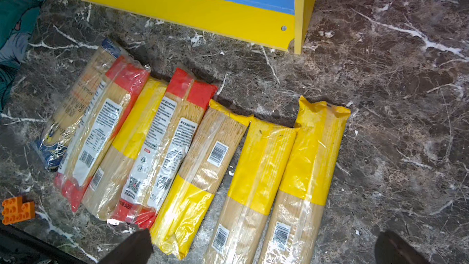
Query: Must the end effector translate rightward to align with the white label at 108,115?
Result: no
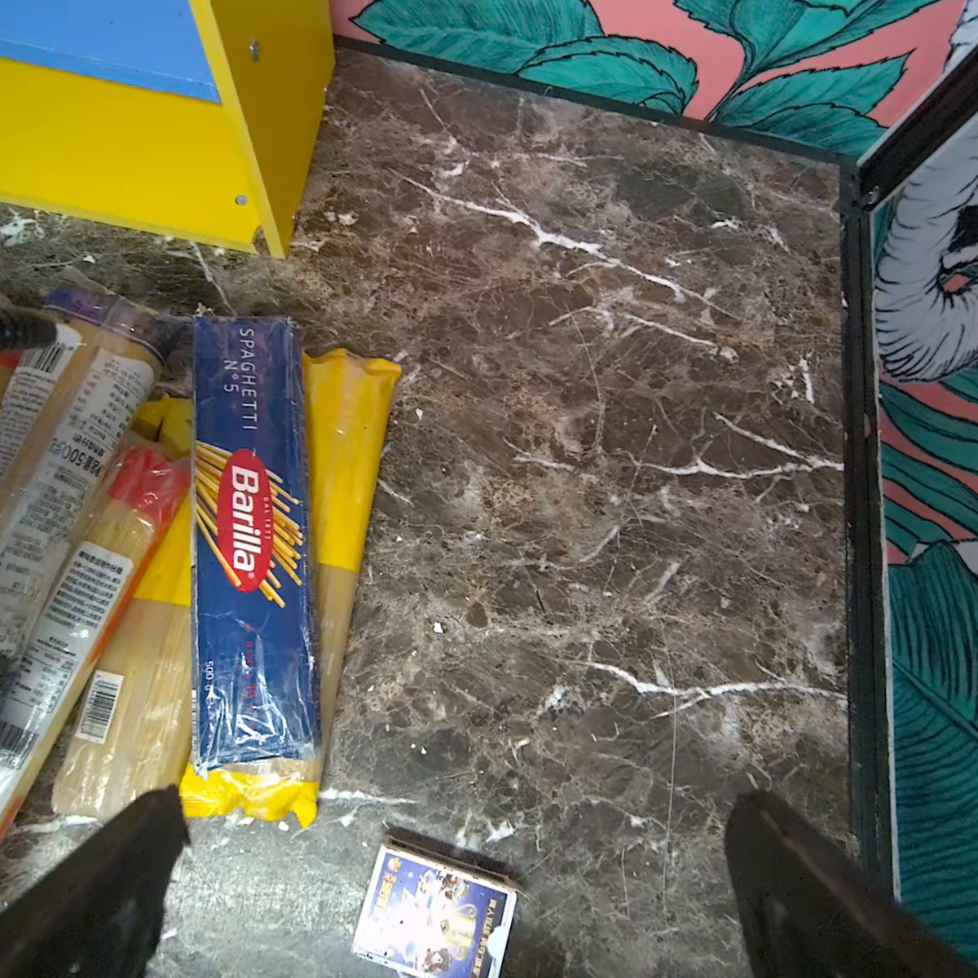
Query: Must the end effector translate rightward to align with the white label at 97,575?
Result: no
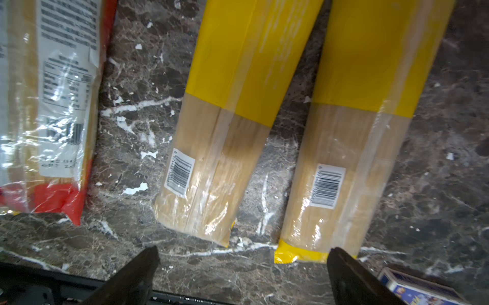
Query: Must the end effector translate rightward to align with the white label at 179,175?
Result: no
